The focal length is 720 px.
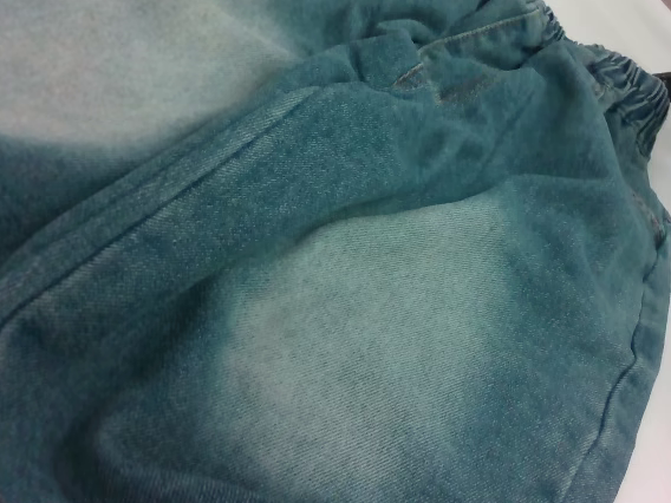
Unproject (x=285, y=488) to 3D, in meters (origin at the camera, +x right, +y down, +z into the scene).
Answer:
(-0.014, 0.066, 0.202)

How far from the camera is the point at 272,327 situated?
0.744ft

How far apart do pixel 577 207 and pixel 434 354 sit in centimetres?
13.1

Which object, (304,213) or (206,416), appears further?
(304,213)

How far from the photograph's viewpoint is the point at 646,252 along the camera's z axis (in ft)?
1.25

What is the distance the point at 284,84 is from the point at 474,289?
0.11 metres

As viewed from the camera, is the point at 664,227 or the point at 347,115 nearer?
the point at 347,115

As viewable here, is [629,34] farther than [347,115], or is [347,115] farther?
[629,34]

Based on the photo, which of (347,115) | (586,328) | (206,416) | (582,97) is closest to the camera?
(206,416)

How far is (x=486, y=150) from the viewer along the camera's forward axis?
13.97 inches

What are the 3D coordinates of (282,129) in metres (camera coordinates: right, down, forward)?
(-0.018, -0.041, 0.243)

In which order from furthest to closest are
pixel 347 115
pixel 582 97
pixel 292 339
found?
pixel 582 97, pixel 347 115, pixel 292 339

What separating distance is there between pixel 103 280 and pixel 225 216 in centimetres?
4.6

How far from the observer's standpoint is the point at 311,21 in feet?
1.14

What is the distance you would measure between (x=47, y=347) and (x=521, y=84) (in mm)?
300

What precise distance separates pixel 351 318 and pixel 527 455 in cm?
8.3

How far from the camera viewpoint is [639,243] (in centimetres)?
37.2

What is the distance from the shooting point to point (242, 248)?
0.695ft

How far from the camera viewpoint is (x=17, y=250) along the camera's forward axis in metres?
0.18

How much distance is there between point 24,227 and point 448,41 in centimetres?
27.5

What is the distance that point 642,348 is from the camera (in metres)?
0.34

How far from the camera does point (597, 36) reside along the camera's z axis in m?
0.56

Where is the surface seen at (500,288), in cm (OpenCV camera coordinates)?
(7.0, 1.6, 30.3)
